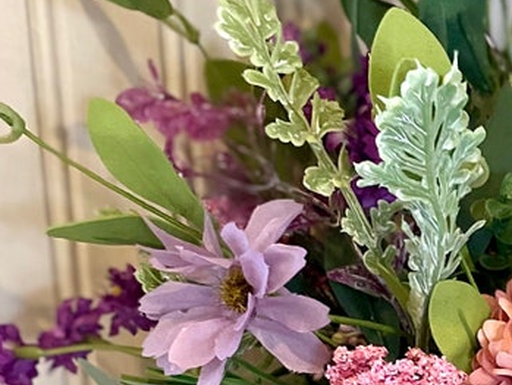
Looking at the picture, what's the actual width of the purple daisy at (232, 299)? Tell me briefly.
Something like 5.9 centimetres.

